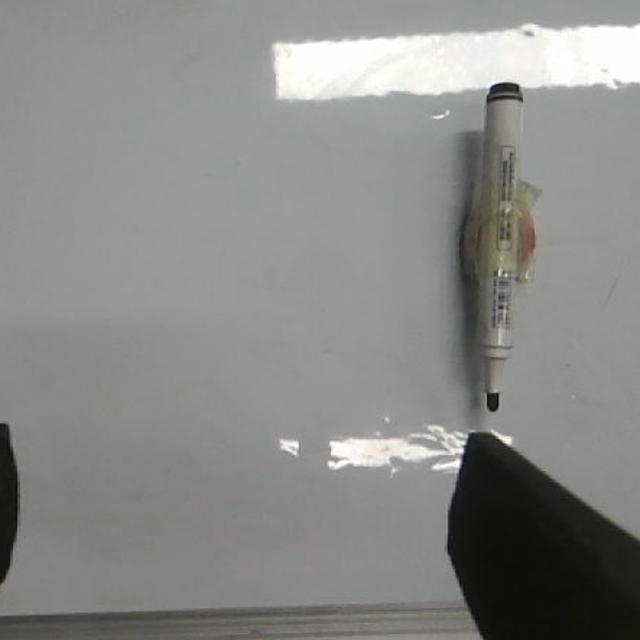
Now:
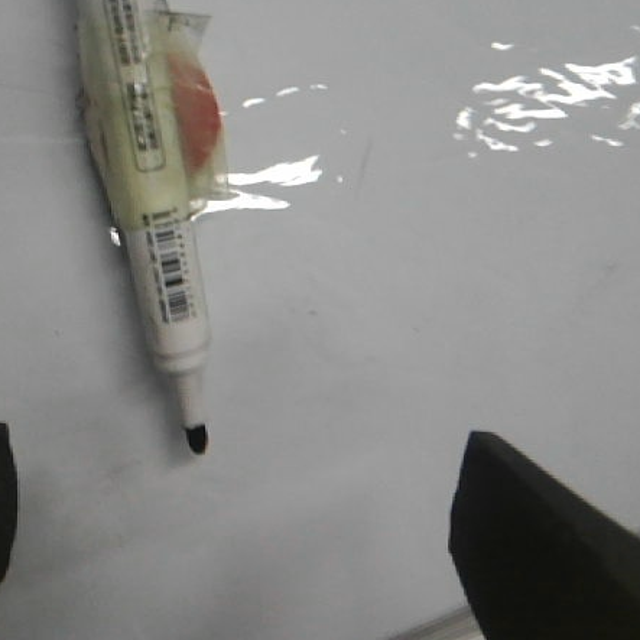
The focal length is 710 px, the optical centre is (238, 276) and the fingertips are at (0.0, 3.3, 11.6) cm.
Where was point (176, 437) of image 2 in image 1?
[476, 405]
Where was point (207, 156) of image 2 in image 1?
[527, 257]
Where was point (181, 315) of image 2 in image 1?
[503, 325]
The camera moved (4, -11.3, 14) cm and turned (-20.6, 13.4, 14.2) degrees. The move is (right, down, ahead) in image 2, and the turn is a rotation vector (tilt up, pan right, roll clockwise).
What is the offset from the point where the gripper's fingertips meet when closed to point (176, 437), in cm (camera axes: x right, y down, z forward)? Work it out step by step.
In image 1: (476, 405)
Lens distortion: small
With the camera's turn undone = (476, 405) rotated by (20.6, -13.4, -14.2) degrees = (295, 108)
Parallax in y = 108 - 437 = -329 px
Pixels from centre = 108 - 276 = -168 px
Depth = (focal length * move down - pixels from centre * move ahead) / parallax = (710 * (-11.3) - (-168) * 14) / (-329) = (-8023 - (-2352)) / (-329) = -5671 / (-329) = 17.2 cm
Right of the camera = (x - centre x) * depth / focal length = (176 - 238) * 17.2 / 710 = -1.5 cm
Down from the camera = (y - centre y) * depth / focal length = (437 - 276) * 17.2 / 710 = 3.9 cm
From the fingertips = (right, down, depth) - fingertips = (-1.5, 3.9, 17.2) - (0.0, 3.3, 11.6) = (-1.5, 0.6, 5.6) cm
Is that point where the fingertips would close? no
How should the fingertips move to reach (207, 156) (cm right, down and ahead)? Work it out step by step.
In image 1: (527, 257)
Lens distortion: small
With the camera's turn undone = (527, 257) rotated by (20.6, -13.4, -14.2) degrees = (319, -55)
Parallax in y = -55 - 156 = -211 px
Pixels from centre = -55 - 276 = -331 px
Depth = (focal length * move down - pixels from centre * move ahead) / parallax = (710 * (-11.3) - (-331) * 14) / (-211) = (-8023 - (-4634)) / (-211) = -3389 / (-211) = 16.1 cm
Right of the camera = (x - centre x) * depth / focal length = (207 - 238) * 16.1 / 710 = -0.7 cm
Down from the camera = (y - centre y) * depth / focal length = (156 - 276) * 16.1 / 710 = -2.7 cm
From the fingertips = (right, down, depth) - fingertips = (-0.7, -2.7, 16.1) - (0.0, 3.3, 11.6) = (-0.7, -6.0, 4.5) cm
Is that point where the fingertips would close? no
